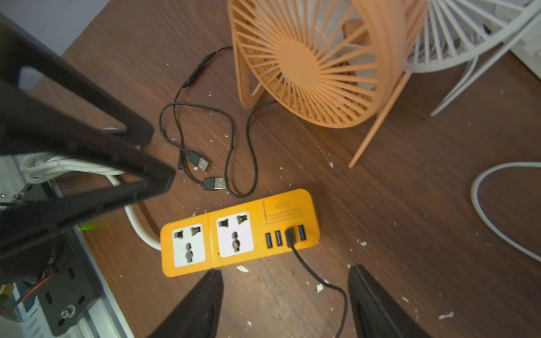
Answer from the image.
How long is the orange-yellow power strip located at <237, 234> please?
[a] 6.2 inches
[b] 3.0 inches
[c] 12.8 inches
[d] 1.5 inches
[a] 6.2 inches
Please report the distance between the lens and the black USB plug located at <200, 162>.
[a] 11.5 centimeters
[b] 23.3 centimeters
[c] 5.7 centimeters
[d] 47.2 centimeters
[b] 23.3 centimeters
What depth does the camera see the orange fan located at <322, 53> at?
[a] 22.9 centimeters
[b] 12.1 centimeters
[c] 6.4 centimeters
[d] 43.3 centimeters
[b] 12.1 centimeters
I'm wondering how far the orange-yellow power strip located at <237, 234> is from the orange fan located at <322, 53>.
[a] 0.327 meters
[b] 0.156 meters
[b] 0.156 meters
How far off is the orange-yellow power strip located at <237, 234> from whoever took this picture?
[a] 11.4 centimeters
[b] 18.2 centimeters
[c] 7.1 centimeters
[b] 18.2 centimeters
